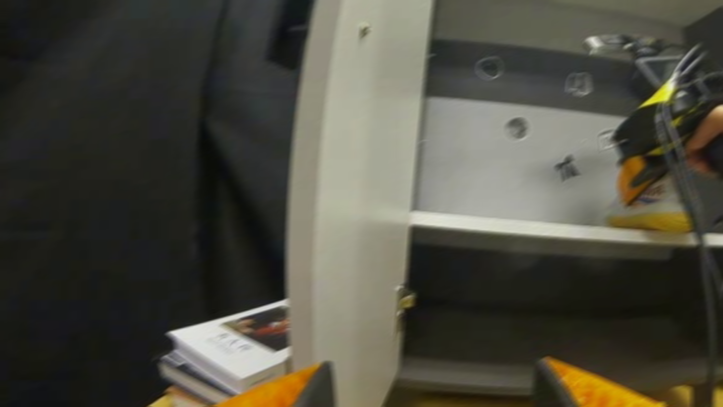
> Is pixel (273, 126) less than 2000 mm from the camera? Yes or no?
Yes
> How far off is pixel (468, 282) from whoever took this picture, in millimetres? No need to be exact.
Roughly 668 mm
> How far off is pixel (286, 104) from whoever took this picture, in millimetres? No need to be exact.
Roughly 871 mm
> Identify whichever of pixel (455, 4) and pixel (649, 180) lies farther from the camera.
Pixel (455, 4)
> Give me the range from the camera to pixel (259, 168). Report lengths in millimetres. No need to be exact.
Roughly 897 mm
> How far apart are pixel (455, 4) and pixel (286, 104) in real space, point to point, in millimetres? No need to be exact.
Roughly 436 mm
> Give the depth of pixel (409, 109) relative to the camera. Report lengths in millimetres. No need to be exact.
Roughly 364 mm
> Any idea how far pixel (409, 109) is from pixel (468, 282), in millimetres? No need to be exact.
Roughly 422 mm
